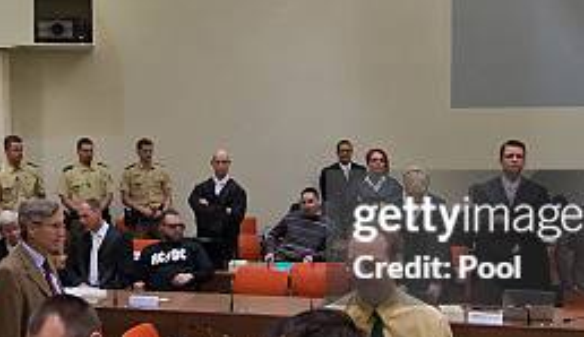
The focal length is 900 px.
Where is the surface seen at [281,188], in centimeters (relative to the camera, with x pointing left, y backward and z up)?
(13, -1072, -23)

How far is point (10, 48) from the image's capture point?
1005 cm

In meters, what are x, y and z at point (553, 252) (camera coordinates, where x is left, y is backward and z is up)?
(-1.53, -5.52, -0.48)

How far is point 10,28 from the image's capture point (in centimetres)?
969

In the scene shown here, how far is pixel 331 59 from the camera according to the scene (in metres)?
10.6

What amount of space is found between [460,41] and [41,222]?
6.14 ft

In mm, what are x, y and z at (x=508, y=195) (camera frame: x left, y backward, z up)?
(-1284, -5564, -154)

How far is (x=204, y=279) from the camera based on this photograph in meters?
6.87

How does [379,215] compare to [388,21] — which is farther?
[388,21]

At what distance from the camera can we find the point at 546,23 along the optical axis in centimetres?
344

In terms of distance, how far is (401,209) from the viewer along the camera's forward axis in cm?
513

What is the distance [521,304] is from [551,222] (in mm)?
519

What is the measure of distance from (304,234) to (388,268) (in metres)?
5.41

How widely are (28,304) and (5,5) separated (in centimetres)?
682

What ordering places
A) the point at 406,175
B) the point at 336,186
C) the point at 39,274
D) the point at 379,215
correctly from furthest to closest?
1. the point at 336,186
2. the point at 406,175
3. the point at 379,215
4. the point at 39,274

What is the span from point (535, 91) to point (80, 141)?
22.7ft

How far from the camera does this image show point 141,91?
10552mm

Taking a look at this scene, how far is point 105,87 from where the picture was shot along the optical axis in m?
10.5

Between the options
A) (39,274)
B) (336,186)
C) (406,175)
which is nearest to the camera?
(39,274)

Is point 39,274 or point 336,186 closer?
point 39,274

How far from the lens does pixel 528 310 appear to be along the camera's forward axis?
541cm

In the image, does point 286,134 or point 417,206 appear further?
point 286,134

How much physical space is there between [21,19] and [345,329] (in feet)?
28.5
